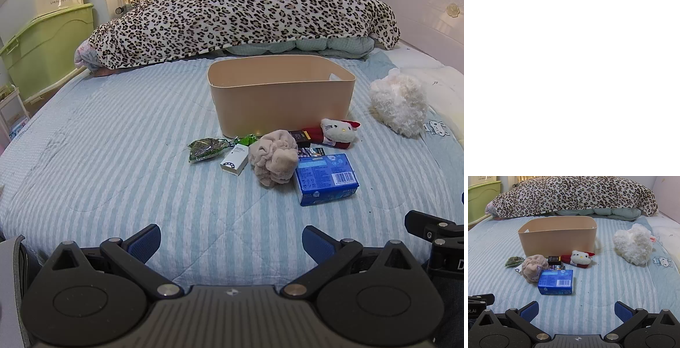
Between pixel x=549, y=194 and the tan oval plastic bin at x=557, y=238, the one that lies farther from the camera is pixel x=549, y=194.
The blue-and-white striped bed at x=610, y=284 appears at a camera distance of 0.351 m.
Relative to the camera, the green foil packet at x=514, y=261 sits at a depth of 0.417 m.
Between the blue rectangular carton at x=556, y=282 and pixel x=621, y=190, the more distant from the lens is pixel x=621, y=190.
